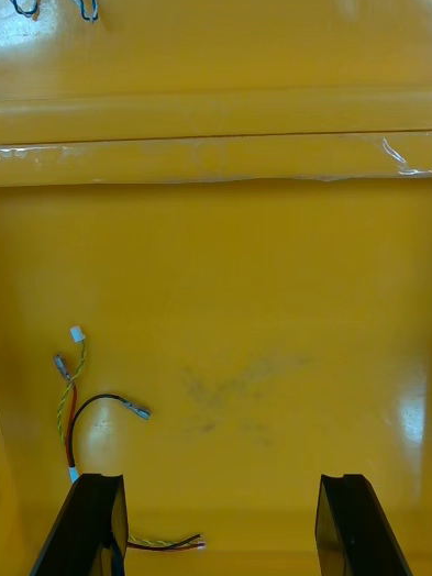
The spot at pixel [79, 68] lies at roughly 8.2 inches from the camera.
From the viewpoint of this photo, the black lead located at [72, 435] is 11.2 inches away.
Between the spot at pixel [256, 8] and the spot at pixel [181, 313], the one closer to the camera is the spot at pixel [256, 8].
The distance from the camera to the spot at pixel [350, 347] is 10.0 inches.
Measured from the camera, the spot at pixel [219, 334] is 10.0 inches away.
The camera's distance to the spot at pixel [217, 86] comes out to 8.1 inches.
